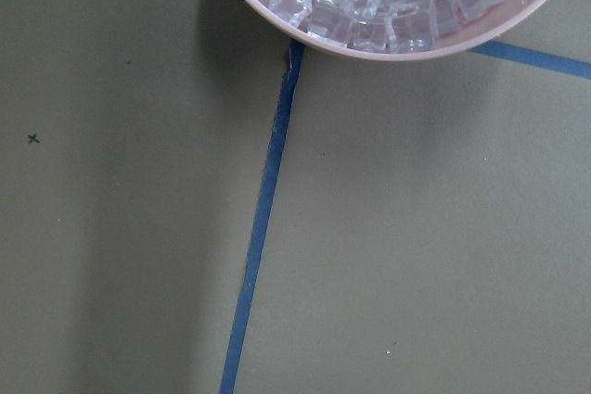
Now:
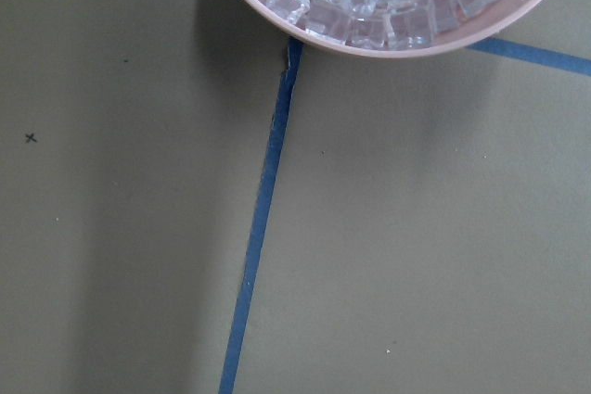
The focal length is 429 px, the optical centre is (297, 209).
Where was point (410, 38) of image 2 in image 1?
[411, 41]
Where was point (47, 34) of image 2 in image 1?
[50, 36]
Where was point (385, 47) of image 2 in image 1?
[386, 50]
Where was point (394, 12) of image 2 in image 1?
[396, 15]
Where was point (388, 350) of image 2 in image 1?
[388, 351]
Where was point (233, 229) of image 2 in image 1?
[234, 230]
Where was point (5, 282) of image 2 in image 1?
[6, 282]
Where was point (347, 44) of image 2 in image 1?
[349, 46]
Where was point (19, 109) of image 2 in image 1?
[21, 110]
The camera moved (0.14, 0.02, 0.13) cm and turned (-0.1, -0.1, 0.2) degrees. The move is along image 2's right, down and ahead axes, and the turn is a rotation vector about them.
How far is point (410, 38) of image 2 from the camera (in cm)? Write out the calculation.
Same point in image 1: (411, 41)
Lens distortion: small
Corrected for the turn = (411, 41) rotated by (0.1, 0.1, -0.2) degrees = (411, 40)
Parallax in y = 40 - 38 = 2 px, too small to triangulate
Depth ≈ 23.2 cm
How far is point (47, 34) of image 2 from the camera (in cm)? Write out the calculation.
Same point in image 1: (50, 36)
Lens distortion: small
Corrected for the turn = (50, 36) rotated by (0.1, 0.1, -0.2) degrees = (50, 36)
Parallax in x = 50 - 47 = 3 px, too small to triangulate
Depth ≈ 28.8 cm
